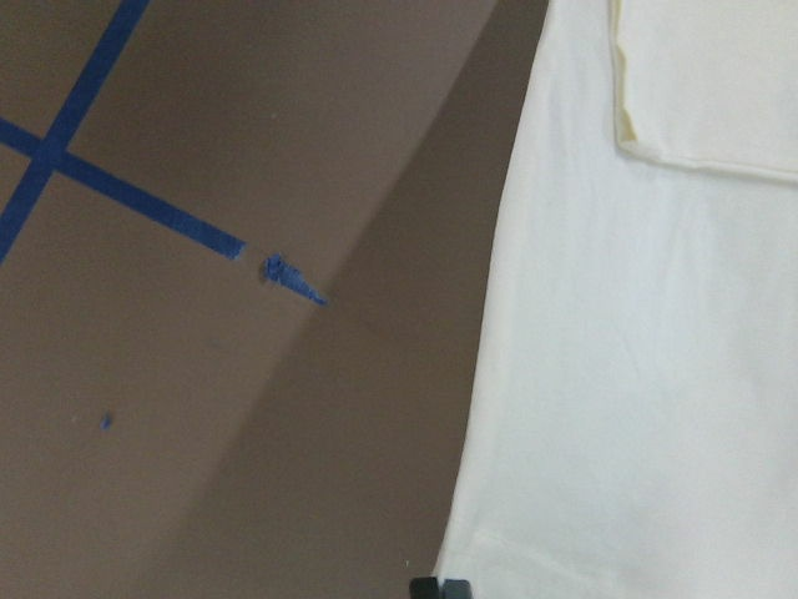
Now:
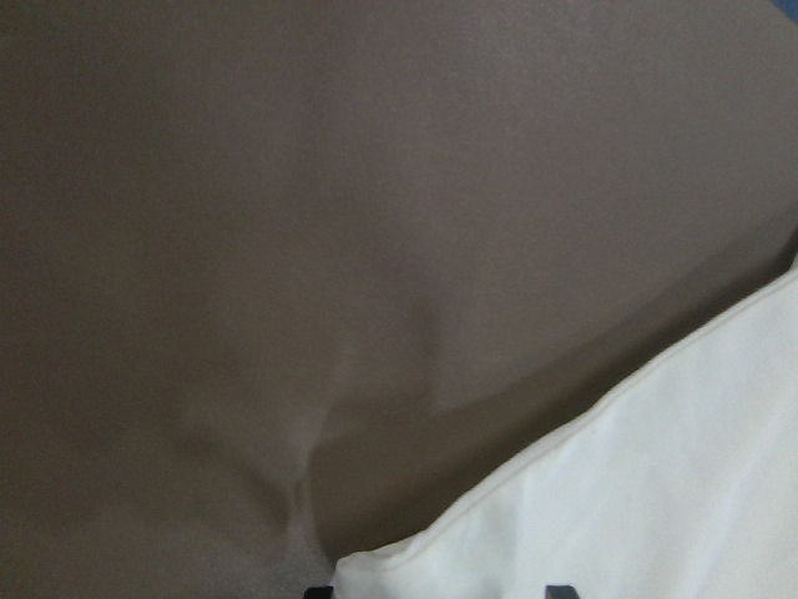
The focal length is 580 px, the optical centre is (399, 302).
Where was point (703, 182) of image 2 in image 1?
out of view
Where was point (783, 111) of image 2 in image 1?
out of view
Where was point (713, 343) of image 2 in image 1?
out of view
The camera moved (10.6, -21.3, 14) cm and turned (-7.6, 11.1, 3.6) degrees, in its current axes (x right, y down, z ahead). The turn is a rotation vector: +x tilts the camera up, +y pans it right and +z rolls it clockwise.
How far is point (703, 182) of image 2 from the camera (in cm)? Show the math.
In image 1: out of view, so can't triangulate
Estimated depth ≈ 19.9 cm
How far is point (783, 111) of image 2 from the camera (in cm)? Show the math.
In image 1: out of view, so can't triangulate
Estimated depth ≈ 20.6 cm
